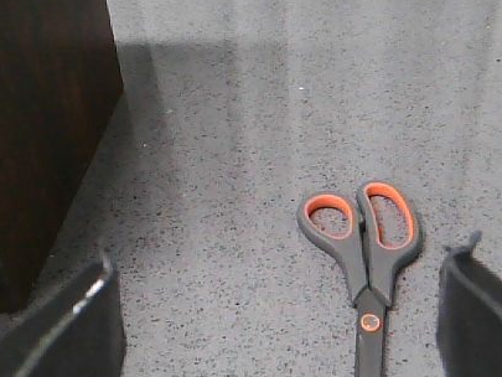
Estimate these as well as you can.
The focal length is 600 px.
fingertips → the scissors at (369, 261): 254 millimetres
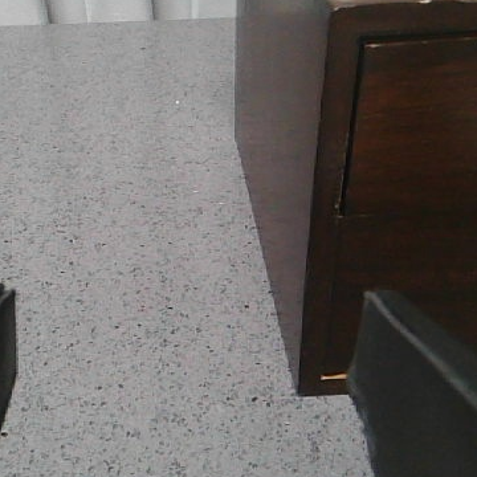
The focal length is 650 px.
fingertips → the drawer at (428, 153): 172 millimetres
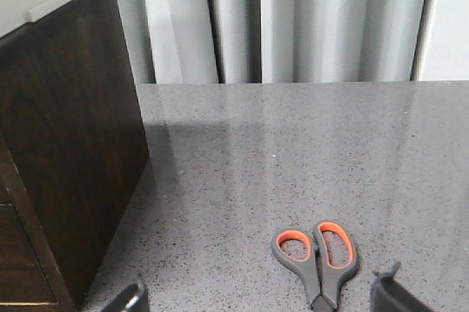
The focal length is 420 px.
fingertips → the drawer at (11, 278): 279 millimetres
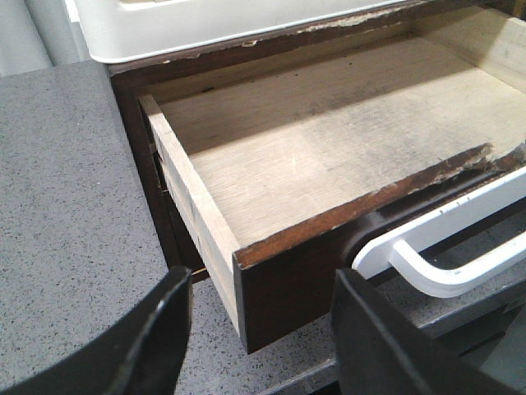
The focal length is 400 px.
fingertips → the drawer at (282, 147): 207 millimetres
